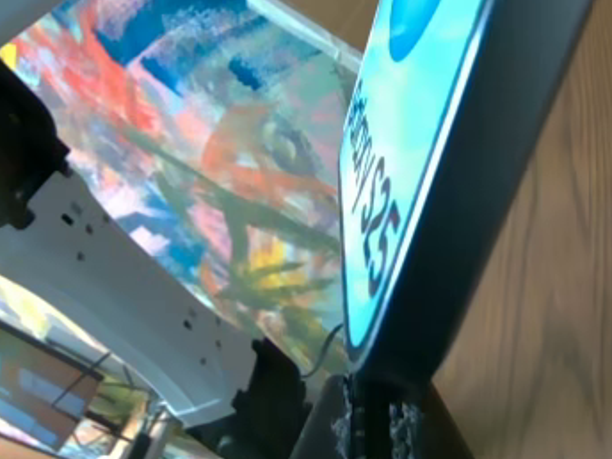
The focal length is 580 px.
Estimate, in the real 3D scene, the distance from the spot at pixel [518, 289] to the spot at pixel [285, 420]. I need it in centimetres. ~20.9 centimeters
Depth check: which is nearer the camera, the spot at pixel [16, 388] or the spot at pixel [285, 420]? Going with the spot at pixel [285, 420].
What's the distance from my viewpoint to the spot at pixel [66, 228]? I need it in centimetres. 35.8 centimeters from the camera.
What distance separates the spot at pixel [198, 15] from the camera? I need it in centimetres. It's 88.7 centimeters away.
